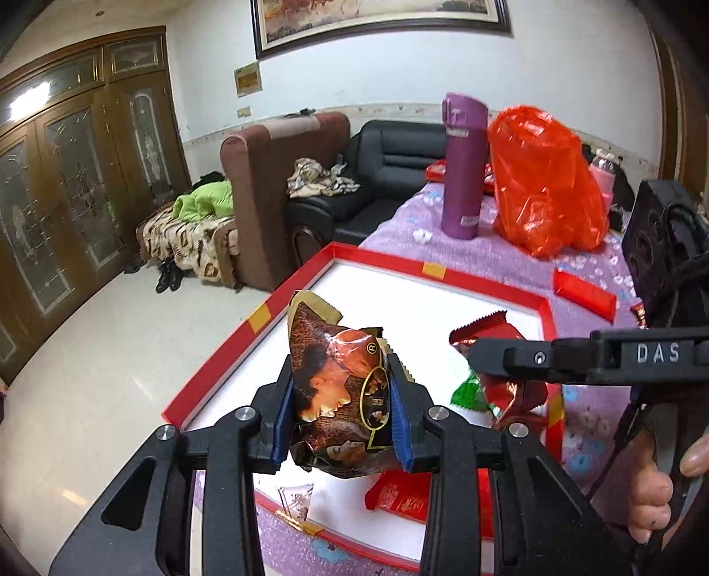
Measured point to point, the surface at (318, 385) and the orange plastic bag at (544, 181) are 44.0 centimetres apart.
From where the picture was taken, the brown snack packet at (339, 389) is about 8.7 centimetres away.
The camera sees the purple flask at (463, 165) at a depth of 32.8 centimetres.
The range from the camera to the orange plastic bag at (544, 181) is 31.1 centimetres.
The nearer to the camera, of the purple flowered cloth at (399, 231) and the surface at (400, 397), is the surface at (400, 397).
